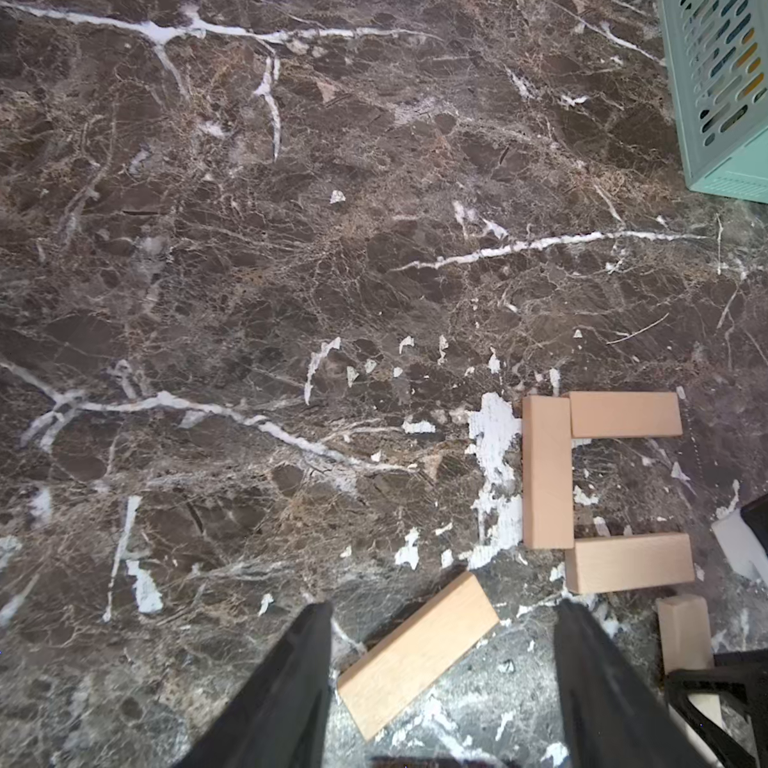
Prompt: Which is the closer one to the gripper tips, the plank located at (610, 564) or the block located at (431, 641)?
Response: the block

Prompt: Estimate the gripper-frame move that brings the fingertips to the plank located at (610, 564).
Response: right 4.1 inches; down 5.1 inches; forward 5.1 inches

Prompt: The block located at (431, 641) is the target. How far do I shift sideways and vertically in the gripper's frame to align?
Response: left 0.3 inches; down 5.3 inches

